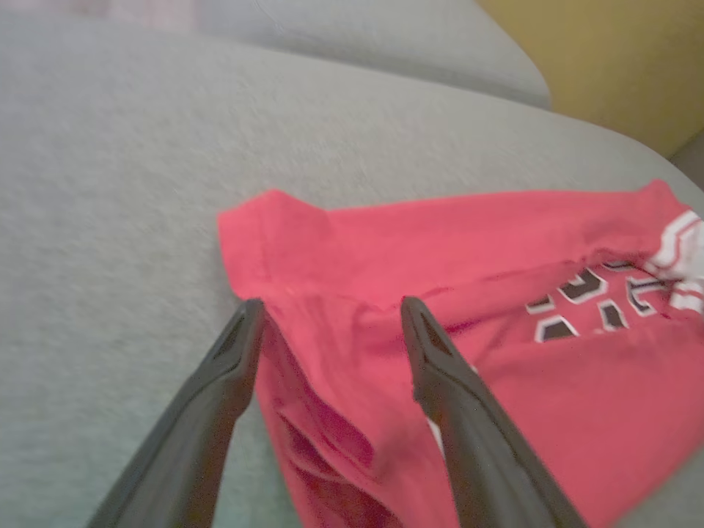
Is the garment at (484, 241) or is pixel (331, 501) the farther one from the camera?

the garment at (484, 241)

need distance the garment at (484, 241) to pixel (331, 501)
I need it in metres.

0.152m

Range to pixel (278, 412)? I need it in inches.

4.6in

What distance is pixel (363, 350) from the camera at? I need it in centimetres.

13.7cm

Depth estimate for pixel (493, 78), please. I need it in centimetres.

58.2cm

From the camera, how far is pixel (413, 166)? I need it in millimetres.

240mm

